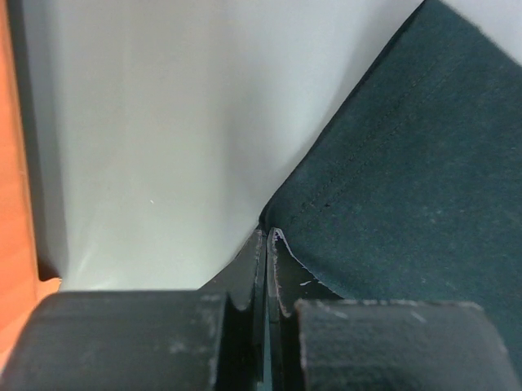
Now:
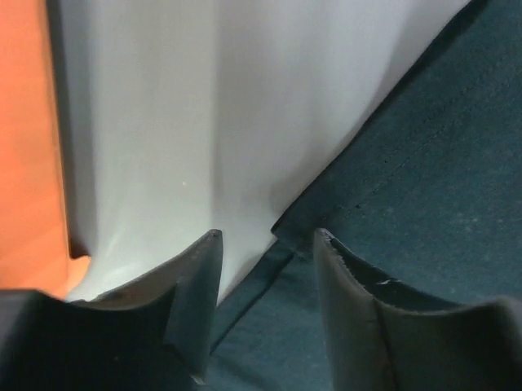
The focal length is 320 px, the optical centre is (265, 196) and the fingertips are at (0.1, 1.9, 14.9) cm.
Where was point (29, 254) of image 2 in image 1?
out of view
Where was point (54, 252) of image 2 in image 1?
[21, 276]
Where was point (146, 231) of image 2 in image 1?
[117, 250]
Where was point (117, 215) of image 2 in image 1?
[86, 236]
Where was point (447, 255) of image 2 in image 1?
[415, 247]
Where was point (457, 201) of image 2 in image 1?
[421, 195]
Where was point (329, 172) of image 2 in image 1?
[298, 172]
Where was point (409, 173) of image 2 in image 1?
[373, 171]
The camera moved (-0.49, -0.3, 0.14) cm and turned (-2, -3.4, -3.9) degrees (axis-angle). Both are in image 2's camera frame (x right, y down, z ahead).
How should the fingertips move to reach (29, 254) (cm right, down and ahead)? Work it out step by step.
In image 1: out of view, so can't triangulate
Depth by eye: about 14.5 cm
Right of the camera = (x - centre x) * depth / focal length = (29 - 265) * 14.5 / 320 = -10.7 cm
Down from the camera = (y - centre y) * depth / focal length = (254 - 196) * 14.5 / 320 = 2.6 cm
From the fingertips = (right, down, depth) - fingertips = (-10.7, 2.6, 14.5) - (0.1, 1.9, 14.9) = (-10.8, 0.7, -0.4) cm
Between the fingers? no
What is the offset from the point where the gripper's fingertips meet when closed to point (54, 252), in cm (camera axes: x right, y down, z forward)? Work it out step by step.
In image 1: (21, 276)
Lens distortion: small
With the camera's turn undone = (21, 276) rotated by (2, 3.4, 3.9) degrees = (47, 246)
Shift in x = 47 - 54 = -7 px, too small to triangulate
Depth by eye: about 16.1 cm
Right of the camera: about -10.8 cm
Down from the camera: about 2.9 cm
From the fingertips = (right, down, depth) - fingertips = (-10.8, 2.9, 16.1) - (0.1, 1.9, 14.9) = (-10.9, 1.0, 1.2) cm
Between the fingers? no
